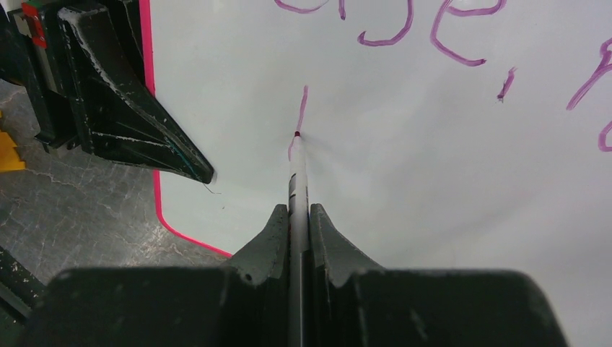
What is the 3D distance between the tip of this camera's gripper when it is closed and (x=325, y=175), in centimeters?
5.8

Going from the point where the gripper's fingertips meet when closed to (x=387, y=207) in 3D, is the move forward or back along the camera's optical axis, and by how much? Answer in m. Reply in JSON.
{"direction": "forward", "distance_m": 0.057}

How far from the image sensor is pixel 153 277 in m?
0.034

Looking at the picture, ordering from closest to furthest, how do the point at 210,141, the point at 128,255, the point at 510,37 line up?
the point at 510,37
the point at 210,141
the point at 128,255

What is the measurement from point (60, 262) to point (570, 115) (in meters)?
0.418

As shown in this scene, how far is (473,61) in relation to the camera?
5.47 inches

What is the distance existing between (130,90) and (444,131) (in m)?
0.178

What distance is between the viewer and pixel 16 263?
309mm

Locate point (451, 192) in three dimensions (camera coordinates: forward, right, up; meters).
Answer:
(0.185, 0.088, -0.011)

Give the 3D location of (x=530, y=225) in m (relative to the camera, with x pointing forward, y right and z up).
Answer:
(0.185, 0.136, -0.031)

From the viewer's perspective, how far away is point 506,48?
13.2cm

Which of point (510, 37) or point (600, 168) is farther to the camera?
point (600, 168)

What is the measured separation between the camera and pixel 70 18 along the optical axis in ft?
0.490

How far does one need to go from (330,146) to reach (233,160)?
0.071 meters

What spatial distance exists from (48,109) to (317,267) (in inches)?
7.70

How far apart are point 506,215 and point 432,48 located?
0.112 metres

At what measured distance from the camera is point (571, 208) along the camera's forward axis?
17.1 cm

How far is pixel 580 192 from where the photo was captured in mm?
164

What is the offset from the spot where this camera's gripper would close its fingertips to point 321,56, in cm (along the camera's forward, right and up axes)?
(0.5, 1.0, 7.6)

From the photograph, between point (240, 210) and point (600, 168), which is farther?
point (240, 210)

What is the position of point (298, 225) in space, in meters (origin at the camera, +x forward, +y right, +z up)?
(0.114, -0.002, -0.018)

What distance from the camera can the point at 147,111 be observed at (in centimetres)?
19.0

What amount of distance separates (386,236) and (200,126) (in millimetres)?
149

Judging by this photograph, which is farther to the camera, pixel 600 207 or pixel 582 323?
pixel 582 323

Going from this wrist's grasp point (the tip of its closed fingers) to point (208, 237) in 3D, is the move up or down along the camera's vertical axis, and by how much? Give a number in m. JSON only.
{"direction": "down", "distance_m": 0.040}

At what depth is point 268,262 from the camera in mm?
81

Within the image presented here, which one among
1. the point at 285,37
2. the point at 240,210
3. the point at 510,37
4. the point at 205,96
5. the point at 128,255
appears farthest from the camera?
the point at 128,255
